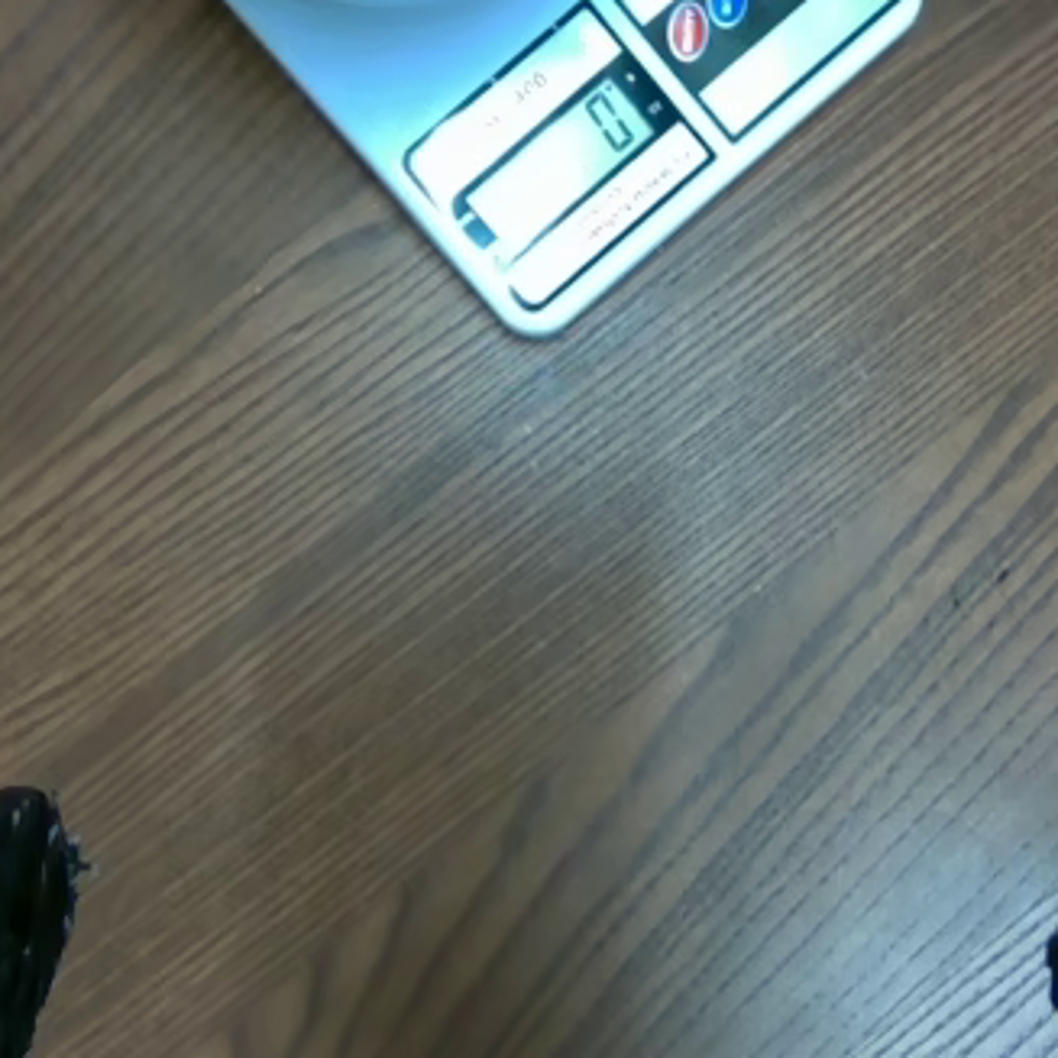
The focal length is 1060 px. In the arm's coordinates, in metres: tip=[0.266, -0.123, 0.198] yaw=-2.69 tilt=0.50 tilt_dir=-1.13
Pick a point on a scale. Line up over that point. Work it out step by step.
Scale: at (561, 82)
Where the gripper would land: (577, 628)
Error right in the image ≈ -0.007 m
Error up in the image ≈ 0.149 m
Image right, in the arm's axes = (cos(yaw), sin(yaw)) = (cos(-2.69), sin(-2.69)) = (-0.900, -0.436)
Image up, in the arm's axes = (-sin(yaw), cos(yaw)) = (0.436, -0.900)
Move = error right × image right + error up × image up = -0.007 × (-0.900, -0.436) + 0.149 × (0.436, -0.900) = (0.071, -0.131) m
Goal = tip + move = (0.266, -0.123) + (0.071, -0.131) = (0.337, -0.254) m
Distance to move = √(0.071² + (-0.131)²) = 0.149 m
Already lined up (within 0.02 m)? 0.149 ≥ 0.02, so no
